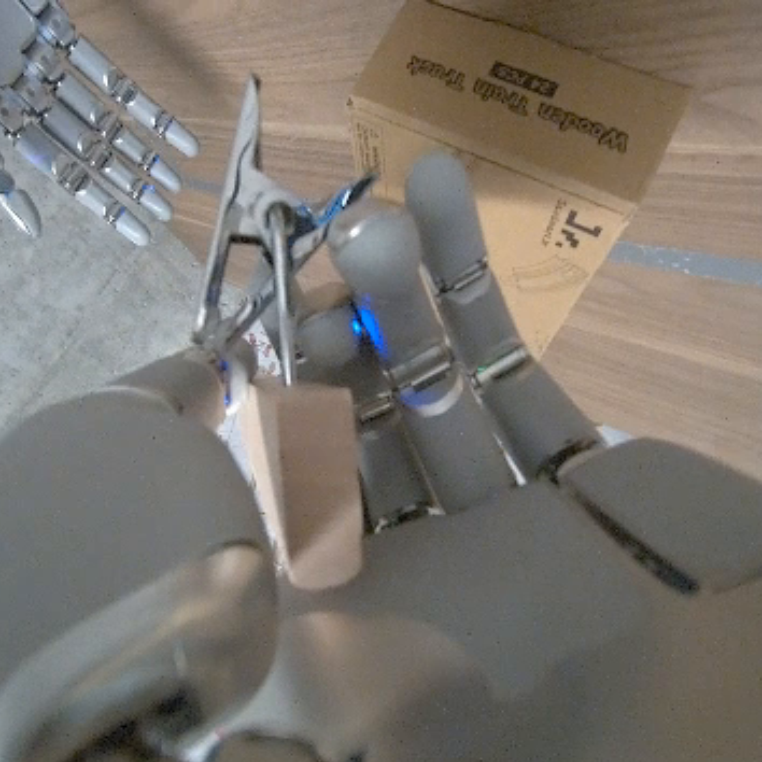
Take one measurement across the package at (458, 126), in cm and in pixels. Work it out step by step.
Real size ≈ 14.0 cm
Edges: (364, 69), (623, 228)
Size in the image = √((623 − 364)² + (228 − 69)²) = 304 px
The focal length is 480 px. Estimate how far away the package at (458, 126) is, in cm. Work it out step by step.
Distance = focal length × real size ÷ size in the image = 480 × 14.0 ÷ 304 = 22.1 cm
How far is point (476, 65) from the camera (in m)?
0.225
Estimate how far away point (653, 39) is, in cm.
20.5
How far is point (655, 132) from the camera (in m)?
0.207
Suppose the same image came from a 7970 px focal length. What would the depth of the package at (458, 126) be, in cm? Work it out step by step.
Distance = focal length × real size ÷ size in the image = 7970 × 14.0 ÷ 304 = 367.0 cm
